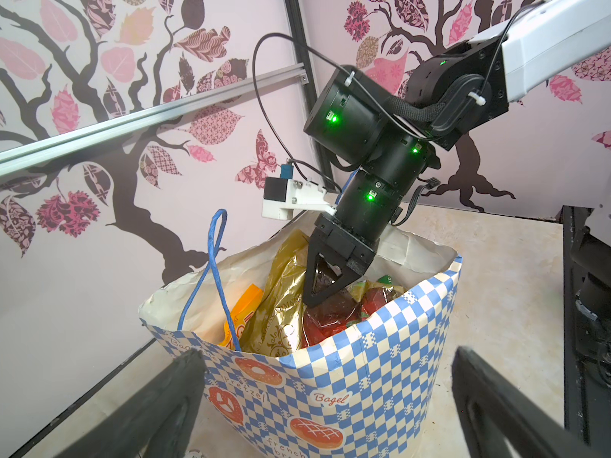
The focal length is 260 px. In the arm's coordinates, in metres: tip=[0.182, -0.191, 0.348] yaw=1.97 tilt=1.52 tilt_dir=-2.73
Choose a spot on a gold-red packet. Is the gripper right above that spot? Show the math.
Gold-red packet: pixel (283, 297)
Spot straight below the gripper: below the picture
Error right in the picture ≈ -0.076 m
Error up in the picture ≈ 0.164 m
Picture right, in the arm's axes = (cos(yaw), sin(yaw)) = (cos(1.97), sin(1.97)) = (-0.389, 0.921)
Picture up, in the arm's axes = (-sin(yaw), cos(yaw)) = (-0.921, -0.389)
Move = error right * picture right + error up * picture up = -0.076 * (-0.389, 0.921) + 0.164 * (-0.921, -0.389) = (-0.121, -0.134) m
Goal = tip + move = (0.182, -0.191) + (-0.121, -0.134) = (0.061, -0.325) m
Length of the move = sqrt((-0.121)^2 + (-0.134)^2) = 0.181 m
Lined up (within 0.02 m)? 0.181 >= 0.02, so no
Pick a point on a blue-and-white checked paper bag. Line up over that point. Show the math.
Blue-and-white checked paper bag: pixel (350, 377)
Spot straight below the gripper: below the picture
Error right in the picture ≈ -0.002 m
Error up in the picture ≈ 0.050 m
Picture right, in the arm's axes = (cos(yaw), sin(yaw)) = (cos(1.97), sin(1.97)) = (-0.389, 0.921)
Picture up, in the arm's axes = (-sin(yaw), cos(yaw)) = (-0.921, -0.389)
Move = error right * picture right + error up * picture up = -0.002 * (-0.389, 0.921) + 0.050 * (-0.921, -0.389) = (-0.045, -0.021) m
Goal = tip + move = (0.182, -0.191) + (-0.045, -0.021) = (0.137, -0.212) m
Length of the move = sqrt((-0.045)^2 + (-0.021)^2) = 0.050 m
Lined up already (within 0.02 m)? 0.050 >= 0.02, so no
